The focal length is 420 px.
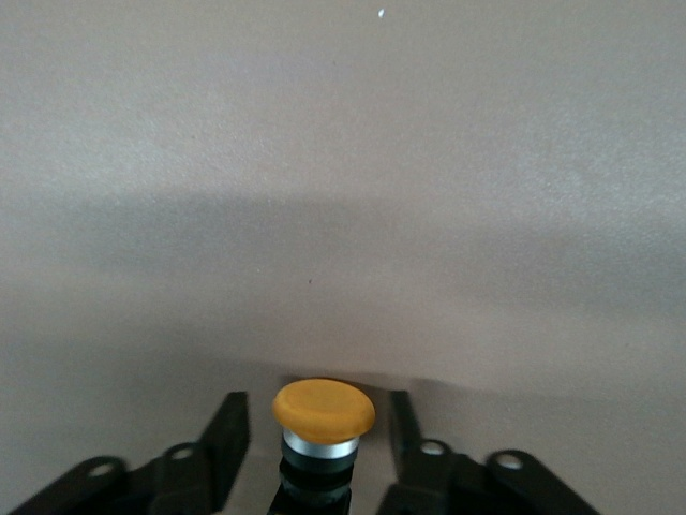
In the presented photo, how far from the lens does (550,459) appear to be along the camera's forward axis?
0.161m

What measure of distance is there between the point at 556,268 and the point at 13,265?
9.07 inches

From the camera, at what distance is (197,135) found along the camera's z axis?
166 mm

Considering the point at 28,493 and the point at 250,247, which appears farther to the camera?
the point at 28,493

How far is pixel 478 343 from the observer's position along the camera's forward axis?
0.529 ft

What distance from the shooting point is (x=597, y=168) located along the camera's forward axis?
0.486 feet

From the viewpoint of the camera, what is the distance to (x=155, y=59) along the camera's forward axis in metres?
0.165

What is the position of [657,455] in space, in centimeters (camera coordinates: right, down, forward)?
(11.9, 7.5, 15.7)

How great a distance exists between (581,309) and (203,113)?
165mm

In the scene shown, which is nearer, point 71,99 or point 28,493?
point 71,99

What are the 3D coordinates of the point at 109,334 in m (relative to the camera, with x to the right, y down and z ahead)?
(-0.104, 0.033, 0.182)

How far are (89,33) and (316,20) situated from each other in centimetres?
9.4

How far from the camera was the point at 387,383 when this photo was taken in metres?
0.168

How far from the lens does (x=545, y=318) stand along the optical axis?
0.157 meters

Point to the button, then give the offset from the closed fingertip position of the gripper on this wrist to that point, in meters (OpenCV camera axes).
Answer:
[322,420], offset (0.003, -0.005, -0.023)

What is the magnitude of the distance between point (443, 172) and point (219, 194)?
8.9cm

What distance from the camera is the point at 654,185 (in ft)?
0.480

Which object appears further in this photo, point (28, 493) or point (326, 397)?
point (28, 493)
